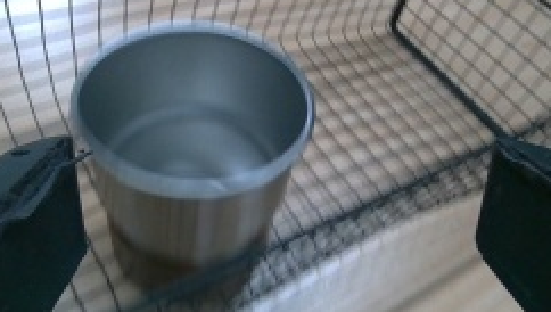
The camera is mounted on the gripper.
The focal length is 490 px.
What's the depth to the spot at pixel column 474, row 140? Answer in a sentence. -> From the lens, the spot at pixel column 474, row 140 is about 31.2 cm away.
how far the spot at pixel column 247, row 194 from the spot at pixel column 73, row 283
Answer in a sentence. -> A string stretched from the spot at pixel column 247, row 194 to the spot at pixel column 73, row 283 would measure 9.6 cm.
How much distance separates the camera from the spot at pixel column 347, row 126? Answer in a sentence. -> From the viewpoint of this photo, the spot at pixel column 347, row 126 is 29.4 cm away.
